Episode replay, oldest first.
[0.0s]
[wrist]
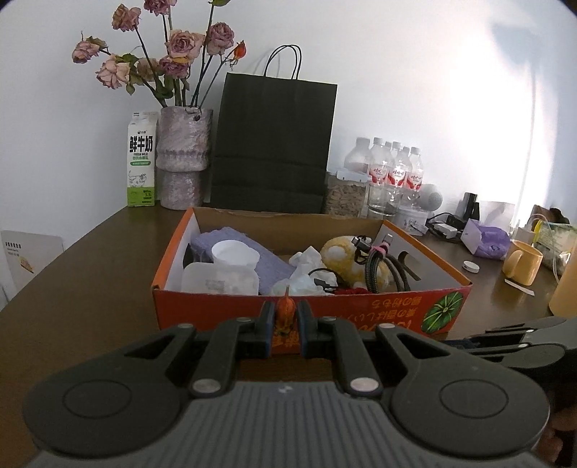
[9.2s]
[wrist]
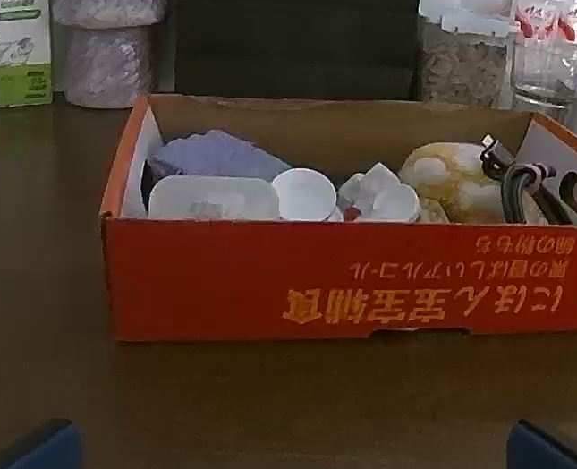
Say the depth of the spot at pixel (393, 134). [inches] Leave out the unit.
21.0
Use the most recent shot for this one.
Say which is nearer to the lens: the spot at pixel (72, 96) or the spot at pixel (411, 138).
spot at pixel (411, 138)
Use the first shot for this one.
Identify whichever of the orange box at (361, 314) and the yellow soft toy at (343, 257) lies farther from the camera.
yellow soft toy
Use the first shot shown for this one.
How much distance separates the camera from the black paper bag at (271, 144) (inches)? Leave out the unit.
22.1
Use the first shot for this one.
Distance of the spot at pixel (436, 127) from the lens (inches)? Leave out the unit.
26.7
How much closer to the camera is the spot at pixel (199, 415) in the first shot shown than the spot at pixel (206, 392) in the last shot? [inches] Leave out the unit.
10.2
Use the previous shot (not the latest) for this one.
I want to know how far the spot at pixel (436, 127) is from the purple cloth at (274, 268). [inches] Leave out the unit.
27.3
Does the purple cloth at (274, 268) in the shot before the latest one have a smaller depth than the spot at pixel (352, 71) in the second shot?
Yes.
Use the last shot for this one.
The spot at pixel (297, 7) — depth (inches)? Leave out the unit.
26.5
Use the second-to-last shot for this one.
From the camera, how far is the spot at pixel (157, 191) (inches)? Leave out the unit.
24.3
